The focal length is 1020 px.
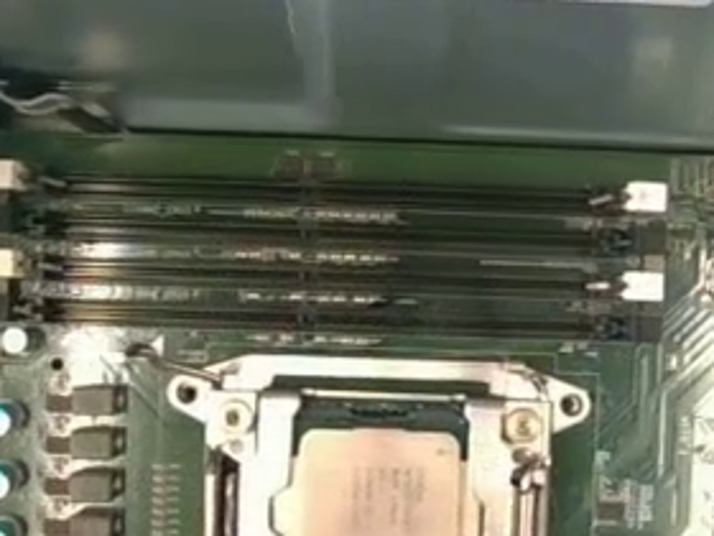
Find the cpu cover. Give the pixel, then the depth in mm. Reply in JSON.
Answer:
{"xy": [238, 506], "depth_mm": 241}

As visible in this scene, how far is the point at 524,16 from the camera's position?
15.9 centimetres

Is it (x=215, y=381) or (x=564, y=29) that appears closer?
(x=564, y=29)

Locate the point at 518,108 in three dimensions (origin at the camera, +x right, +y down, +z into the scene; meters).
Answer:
(0.035, -0.034, 0.220)

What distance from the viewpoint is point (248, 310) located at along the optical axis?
24.5 centimetres

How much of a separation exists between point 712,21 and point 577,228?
0.095 metres

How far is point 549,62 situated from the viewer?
0.183 metres

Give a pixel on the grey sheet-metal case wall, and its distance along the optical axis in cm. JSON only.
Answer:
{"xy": [207, 11], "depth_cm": 16.7}

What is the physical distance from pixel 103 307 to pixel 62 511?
51 millimetres

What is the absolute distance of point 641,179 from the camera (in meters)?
0.248

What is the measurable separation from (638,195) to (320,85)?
7.9 cm

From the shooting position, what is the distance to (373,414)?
0.799 feet

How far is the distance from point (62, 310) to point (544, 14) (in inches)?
5.56

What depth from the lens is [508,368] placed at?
0.244 metres

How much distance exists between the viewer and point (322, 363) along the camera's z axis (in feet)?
0.805

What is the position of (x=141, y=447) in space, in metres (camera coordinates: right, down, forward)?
(-0.052, 0.044, 0.245)

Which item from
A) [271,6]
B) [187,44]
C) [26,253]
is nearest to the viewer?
[271,6]

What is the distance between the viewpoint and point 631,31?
164 mm

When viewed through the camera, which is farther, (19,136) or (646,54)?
(19,136)
